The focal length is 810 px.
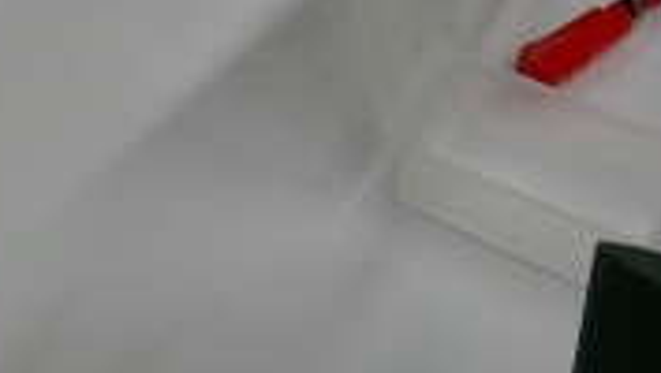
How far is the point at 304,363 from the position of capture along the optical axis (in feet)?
0.589

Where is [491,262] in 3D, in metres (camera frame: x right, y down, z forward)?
(0.039, 0.019, 0.209)

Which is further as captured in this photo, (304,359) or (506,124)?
(506,124)

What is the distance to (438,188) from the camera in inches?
8.73

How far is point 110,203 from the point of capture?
0.201m

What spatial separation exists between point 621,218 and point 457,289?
54 mm

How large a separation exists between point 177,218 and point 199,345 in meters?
0.038

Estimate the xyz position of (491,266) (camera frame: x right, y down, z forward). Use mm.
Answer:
(39, 20, 208)

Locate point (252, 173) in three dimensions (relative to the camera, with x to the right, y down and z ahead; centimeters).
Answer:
(-2.1, -0.3, 21.6)

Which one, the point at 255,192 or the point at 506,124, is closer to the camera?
the point at 255,192

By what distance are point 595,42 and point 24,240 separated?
17.9 cm

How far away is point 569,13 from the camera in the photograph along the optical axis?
290 mm

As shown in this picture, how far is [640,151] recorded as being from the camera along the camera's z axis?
246mm

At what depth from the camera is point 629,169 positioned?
240 millimetres

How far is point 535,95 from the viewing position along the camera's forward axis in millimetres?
252

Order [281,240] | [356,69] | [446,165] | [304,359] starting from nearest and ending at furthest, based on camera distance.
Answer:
[304,359] → [281,240] → [446,165] → [356,69]

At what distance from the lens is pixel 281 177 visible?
21.7 cm

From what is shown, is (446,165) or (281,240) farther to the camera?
(446,165)

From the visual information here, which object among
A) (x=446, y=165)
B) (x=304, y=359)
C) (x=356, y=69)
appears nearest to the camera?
(x=304, y=359)

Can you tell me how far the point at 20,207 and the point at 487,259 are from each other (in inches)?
4.62

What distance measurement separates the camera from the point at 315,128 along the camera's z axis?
0.231m

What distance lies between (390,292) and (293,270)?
0.024 metres

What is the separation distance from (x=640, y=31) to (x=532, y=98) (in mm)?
58
